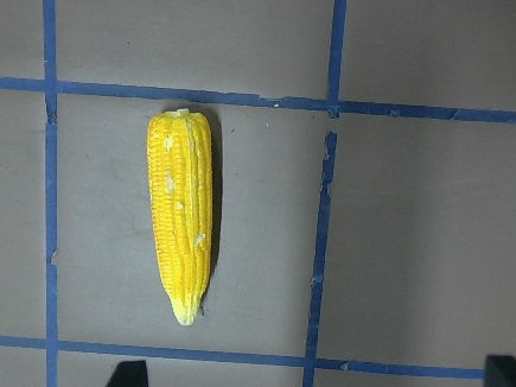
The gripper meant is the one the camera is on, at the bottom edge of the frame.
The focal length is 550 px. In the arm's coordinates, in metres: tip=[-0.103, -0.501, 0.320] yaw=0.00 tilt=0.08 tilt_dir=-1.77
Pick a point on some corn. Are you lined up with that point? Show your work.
Corn: at (179, 172)
Spot straight below the gripper: (289, 173)
Offset right in the picture ≈ -0.086 m
Offset up in the picture ≈ 0.010 m
Picture right, in the arm's axes = (cos(yaw), sin(yaw)) = (cos(0.00), sin(0.00)) = (1.000, 0.000)
Picture up, in the arm's axes = (-sin(yaw), cos(yaw)) = (0.000, 1.000)
Move = offset right * picture right + offset up * picture up = -0.086 * (1.000, 0.000) + 0.010 * (0.000, 1.000) = (-0.086, 0.010) m
Target = tip + move = (-0.103, -0.501) + (-0.086, 0.010) = (-0.189, -0.491) m
Distance to move = sqrt((-0.086)^2 + 0.010^2) = 0.087 m
Lined up (within 0.02 m)? 0.087 >= 0.02, so no
